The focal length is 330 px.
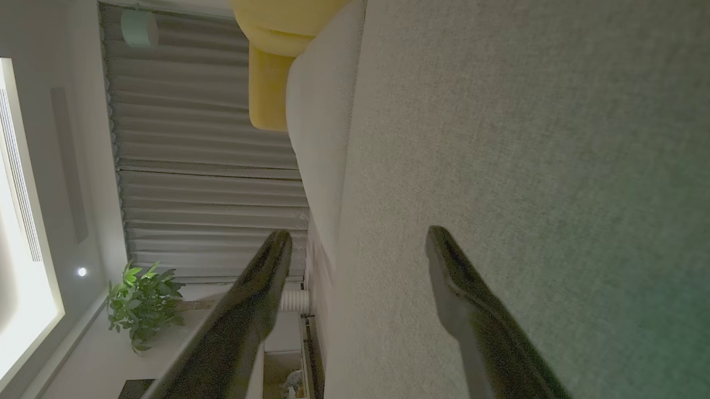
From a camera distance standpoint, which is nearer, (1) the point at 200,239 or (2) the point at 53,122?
(2) the point at 53,122

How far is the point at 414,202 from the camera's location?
0.21 meters

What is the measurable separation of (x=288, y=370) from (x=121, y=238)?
8.030ft

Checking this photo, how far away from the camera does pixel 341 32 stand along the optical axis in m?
0.65

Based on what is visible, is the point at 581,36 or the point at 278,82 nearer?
the point at 581,36

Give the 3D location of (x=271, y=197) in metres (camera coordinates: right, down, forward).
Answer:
(-0.986, -0.021, 3.960)

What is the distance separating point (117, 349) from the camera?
9.885 ft

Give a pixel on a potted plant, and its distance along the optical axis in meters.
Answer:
[144, 303], 3.018 meters

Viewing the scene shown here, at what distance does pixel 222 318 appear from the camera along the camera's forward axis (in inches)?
2.95

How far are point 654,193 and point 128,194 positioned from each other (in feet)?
14.29

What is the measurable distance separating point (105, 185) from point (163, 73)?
1.34m

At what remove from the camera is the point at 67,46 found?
3.02m

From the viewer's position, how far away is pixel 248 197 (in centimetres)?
390.4

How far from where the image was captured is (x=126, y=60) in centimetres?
322.3

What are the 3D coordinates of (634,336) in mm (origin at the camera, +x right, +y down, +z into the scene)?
(79, 39, 91)

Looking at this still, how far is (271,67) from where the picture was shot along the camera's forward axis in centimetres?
267.0

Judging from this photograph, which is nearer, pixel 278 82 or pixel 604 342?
pixel 604 342

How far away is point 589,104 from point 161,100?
13.096ft
